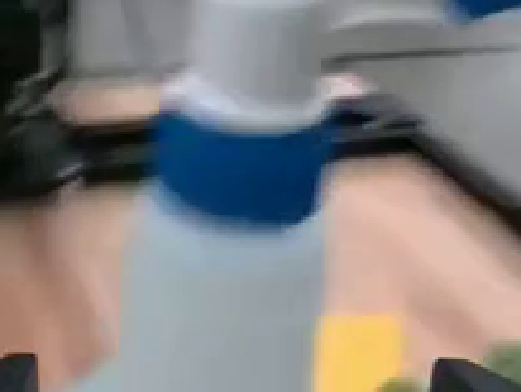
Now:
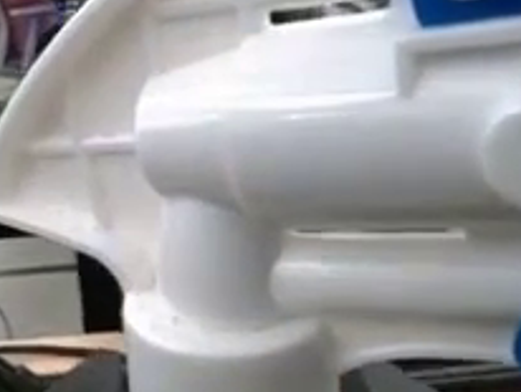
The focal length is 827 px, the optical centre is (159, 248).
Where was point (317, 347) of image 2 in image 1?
moved
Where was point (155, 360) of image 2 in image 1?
moved
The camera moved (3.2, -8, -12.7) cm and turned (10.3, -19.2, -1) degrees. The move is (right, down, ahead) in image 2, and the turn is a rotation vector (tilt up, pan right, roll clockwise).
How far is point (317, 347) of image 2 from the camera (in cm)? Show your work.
In image 1: it moved, so can't triangulate
Depth by eye ≈ 8.1 cm
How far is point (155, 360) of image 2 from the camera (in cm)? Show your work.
In image 1: it moved, so can't triangulate
Depth by eye ≈ 8.5 cm
